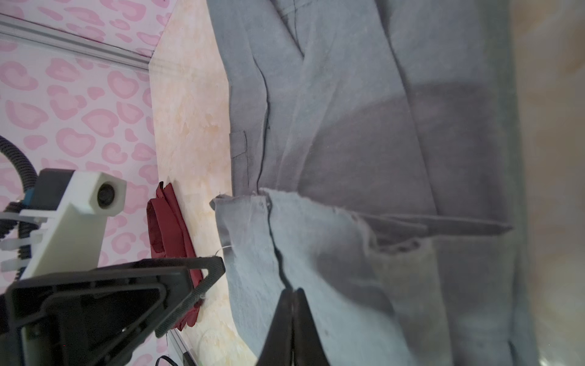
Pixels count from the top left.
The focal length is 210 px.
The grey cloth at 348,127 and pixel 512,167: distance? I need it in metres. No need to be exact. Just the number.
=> 0.07
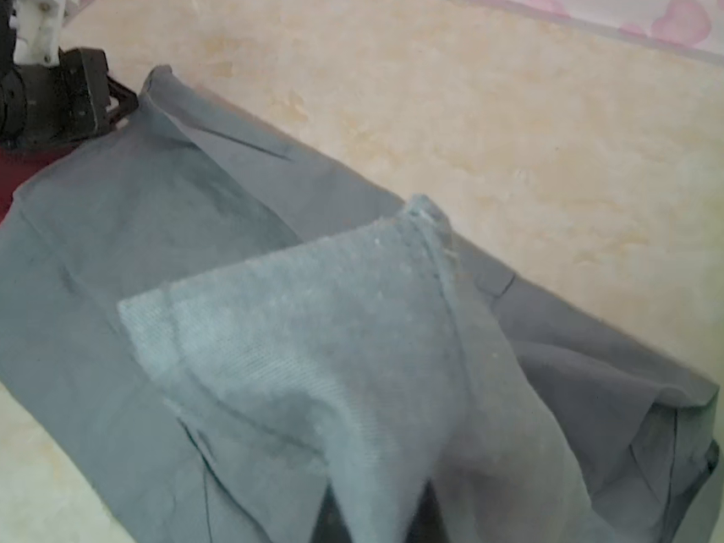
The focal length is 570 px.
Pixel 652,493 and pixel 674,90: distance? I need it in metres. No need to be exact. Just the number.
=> 0.38
